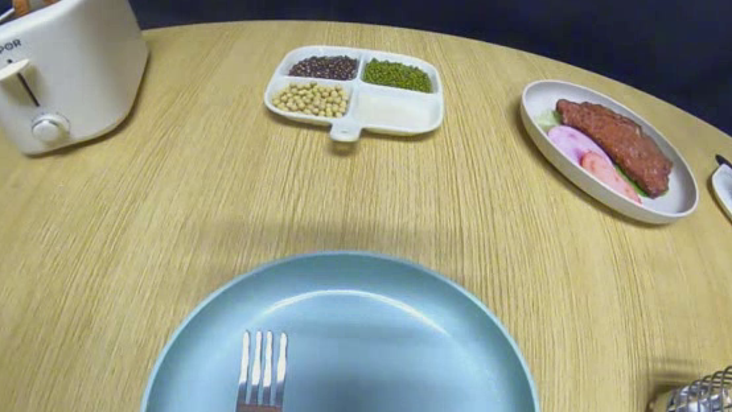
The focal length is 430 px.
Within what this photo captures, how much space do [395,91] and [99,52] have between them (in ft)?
0.843

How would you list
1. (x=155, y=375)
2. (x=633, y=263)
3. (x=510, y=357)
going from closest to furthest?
(x=155, y=375) < (x=510, y=357) < (x=633, y=263)

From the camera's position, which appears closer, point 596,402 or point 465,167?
point 596,402

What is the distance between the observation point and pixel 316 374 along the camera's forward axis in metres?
0.214

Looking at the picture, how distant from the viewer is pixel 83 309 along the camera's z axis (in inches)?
9.14

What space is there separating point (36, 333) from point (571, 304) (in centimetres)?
36.8

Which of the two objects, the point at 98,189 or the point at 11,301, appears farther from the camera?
the point at 98,189

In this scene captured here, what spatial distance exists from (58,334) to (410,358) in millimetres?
225

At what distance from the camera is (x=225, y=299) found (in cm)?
21.7

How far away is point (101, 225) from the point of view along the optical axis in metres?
0.284

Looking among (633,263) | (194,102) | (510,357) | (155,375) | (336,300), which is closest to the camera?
(155,375)

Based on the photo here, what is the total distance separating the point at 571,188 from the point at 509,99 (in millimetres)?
142

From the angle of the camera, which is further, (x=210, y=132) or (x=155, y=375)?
(x=210, y=132)

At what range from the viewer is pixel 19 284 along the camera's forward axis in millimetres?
240

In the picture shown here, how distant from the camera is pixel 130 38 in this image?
14.82 inches

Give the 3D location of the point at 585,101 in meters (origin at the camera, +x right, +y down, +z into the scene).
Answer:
(0.250, -0.153, 0.433)

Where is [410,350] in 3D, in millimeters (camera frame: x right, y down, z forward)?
(27, 90, 229)

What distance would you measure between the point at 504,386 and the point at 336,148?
23.9 cm

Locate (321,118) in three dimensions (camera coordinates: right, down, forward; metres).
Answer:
(-0.033, -0.085, 0.354)

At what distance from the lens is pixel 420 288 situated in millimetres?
245

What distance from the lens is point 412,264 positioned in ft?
0.801

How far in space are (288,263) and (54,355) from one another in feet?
0.549

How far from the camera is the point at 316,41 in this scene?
1.636ft
